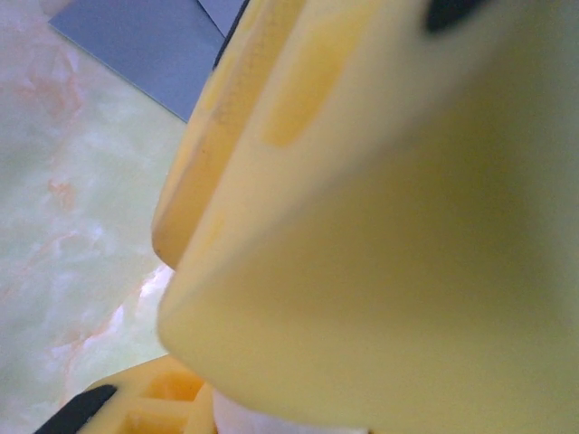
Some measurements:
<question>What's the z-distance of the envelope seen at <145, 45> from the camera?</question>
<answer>19.9 centimeters.</answer>
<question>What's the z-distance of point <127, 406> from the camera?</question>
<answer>5.9 centimeters.</answer>
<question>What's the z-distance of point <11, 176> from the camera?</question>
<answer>15.1 centimeters.</answer>
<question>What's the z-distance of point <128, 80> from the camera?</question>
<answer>18.8 centimeters.</answer>
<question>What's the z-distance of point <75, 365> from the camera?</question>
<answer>14.6 centimeters.</answer>
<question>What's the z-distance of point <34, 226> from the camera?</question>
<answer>15.1 centimeters.</answer>
